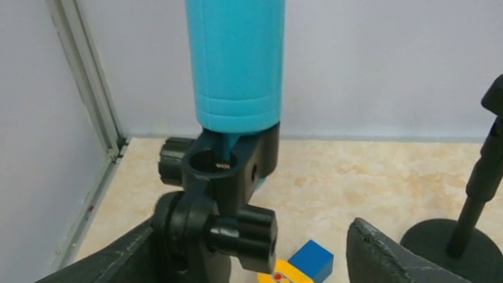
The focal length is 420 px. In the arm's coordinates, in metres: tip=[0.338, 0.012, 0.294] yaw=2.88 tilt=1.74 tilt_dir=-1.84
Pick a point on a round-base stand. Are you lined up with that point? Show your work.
Round-base stand: pixel (480, 266)
Spot straight below the gripper: (254, 228)
Error right in the picture ≈ 0.220 m
Error up in the picture ≈ 0.171 m, after correcting for the viewing angle (in raw pixels, the point is below the landing spot)
Picture right, in the arm's axes = (cos(yaw), sin(yaw)) = (cos(2.88), sin(2.88)) = (-0.966, 0.259)
Picture up, in the arm's axes = (-sin(yaw), cos(yaw)) = (-0.259, -0.966)
Move = error right × picture right + error up × picture up = 0.220 × (-0.966, 0.259) + 0.171 × (-0.259, -0.966) = (-0.257, -0.108) m
New position = tip + move = (0.338, 0.012) + (-0.257, -0.108) = (0.081, -0.096) m
Distance to move = √((-0.257)² + (-0.108)²) = 0.279 m
Lined up (within 0.02 m)? 0.279 ≥ 0.02, so no
